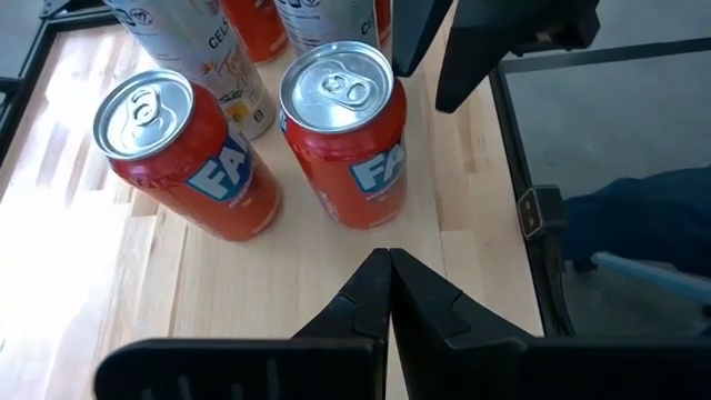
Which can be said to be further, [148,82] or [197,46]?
[197,46]

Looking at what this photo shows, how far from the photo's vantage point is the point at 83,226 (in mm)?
478

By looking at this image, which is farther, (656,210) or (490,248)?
(656,210)

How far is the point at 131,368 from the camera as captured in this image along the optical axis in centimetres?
3.5

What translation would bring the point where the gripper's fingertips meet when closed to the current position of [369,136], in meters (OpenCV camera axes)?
(-0.005, -0.050, 0.055)

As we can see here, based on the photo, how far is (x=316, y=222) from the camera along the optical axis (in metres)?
0.276

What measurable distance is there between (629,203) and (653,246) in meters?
0.097

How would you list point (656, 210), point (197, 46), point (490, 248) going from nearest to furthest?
point (197, 46) < point (490, 248) < point (656, 210)

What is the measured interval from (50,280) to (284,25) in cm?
46.9

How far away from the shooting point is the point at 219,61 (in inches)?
9.31

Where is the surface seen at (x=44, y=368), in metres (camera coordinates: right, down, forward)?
(-0.359, 0.190, 0.409)

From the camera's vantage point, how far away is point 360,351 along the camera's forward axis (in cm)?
3.5

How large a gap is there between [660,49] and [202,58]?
1.849 meters

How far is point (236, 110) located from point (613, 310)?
127.2 cm

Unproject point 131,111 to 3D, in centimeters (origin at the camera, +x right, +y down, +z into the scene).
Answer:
(-11.5, -4.6, 18.1)

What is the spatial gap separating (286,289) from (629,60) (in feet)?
5.724

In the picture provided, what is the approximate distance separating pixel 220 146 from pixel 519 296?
0.327 m

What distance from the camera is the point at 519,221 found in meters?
0.403

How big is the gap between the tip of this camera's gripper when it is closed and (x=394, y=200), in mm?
132

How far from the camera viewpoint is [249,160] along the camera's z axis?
8.88 inches

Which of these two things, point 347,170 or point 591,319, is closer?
point 347,170

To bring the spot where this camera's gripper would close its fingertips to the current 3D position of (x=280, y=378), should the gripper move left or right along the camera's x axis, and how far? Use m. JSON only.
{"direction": "left", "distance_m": 0.018}

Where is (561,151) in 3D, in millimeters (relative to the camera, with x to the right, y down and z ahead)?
(745, -188, 1307)

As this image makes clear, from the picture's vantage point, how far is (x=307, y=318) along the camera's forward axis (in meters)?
0.249

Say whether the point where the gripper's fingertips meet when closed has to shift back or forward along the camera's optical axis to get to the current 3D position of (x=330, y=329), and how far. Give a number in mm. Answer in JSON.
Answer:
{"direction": "back", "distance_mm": 49}

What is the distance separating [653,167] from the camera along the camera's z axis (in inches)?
48.98

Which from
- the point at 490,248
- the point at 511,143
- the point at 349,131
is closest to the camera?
the point at 349,131
